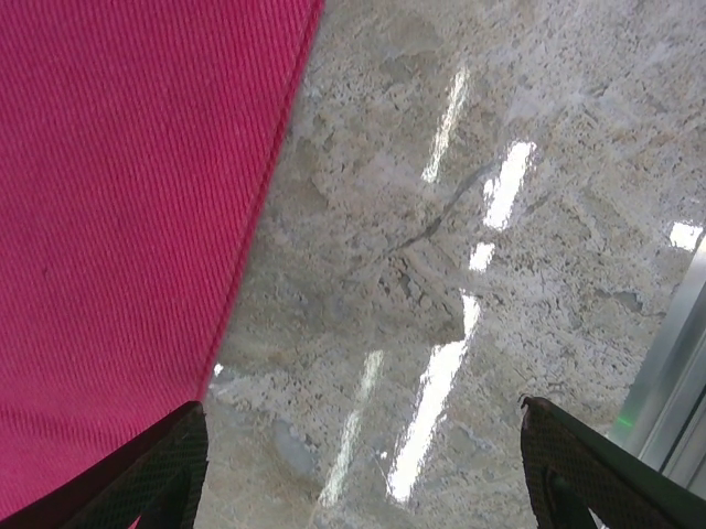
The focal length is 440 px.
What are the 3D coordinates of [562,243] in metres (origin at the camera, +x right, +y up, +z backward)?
(0.054, 0.006, -0.113)

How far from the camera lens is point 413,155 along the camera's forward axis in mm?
104

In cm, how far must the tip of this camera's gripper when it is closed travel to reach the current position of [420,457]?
4.4

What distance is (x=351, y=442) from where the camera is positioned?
0.125 metres

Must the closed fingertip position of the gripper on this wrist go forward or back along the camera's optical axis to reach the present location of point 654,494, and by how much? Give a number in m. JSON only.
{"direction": "back", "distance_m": 0.038}

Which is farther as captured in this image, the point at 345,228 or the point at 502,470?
the point at 502,470

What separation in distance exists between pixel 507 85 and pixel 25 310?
13.0cm

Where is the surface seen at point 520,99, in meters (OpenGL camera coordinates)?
(0.038, 0.039, -0.102)

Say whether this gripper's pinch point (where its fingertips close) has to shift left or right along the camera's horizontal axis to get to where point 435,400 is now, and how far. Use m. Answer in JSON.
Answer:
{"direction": "right", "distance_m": 0.020}

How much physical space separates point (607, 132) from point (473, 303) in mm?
54

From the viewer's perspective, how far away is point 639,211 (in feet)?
0.369

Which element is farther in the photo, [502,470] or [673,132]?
[502,470]

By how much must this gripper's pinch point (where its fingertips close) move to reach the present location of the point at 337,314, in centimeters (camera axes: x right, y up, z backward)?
(-0.7, 2.2, -1.9)

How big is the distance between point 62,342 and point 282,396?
0.058 metres

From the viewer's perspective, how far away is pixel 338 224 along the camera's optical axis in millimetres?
107

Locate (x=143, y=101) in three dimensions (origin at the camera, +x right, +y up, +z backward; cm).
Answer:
(-4.8, 3.7, -9.6)

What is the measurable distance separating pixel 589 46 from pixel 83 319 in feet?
0.459

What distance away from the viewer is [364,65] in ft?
0.319

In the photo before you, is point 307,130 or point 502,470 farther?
point 502,470

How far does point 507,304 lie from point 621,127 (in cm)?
5.2

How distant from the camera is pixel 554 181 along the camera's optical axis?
0.356ft

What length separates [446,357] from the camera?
0.394ft

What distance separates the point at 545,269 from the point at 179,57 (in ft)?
0.337

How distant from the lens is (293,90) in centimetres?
9.8

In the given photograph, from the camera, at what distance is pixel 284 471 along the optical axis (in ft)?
0.413
